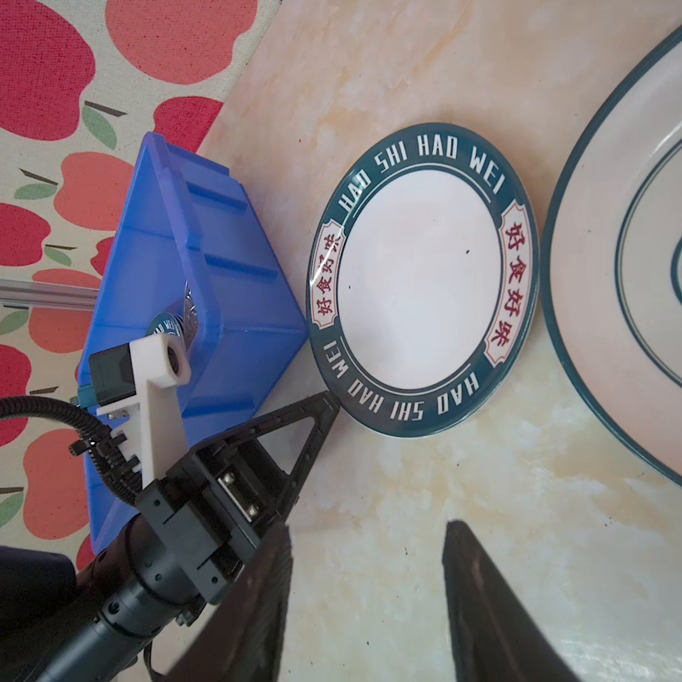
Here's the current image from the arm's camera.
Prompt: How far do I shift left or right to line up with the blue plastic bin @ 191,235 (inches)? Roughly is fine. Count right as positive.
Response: -5

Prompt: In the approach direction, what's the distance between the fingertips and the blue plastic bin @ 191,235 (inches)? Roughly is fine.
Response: 9

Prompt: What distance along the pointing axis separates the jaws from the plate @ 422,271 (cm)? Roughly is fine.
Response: 17

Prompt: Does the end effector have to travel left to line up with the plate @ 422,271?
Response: No.

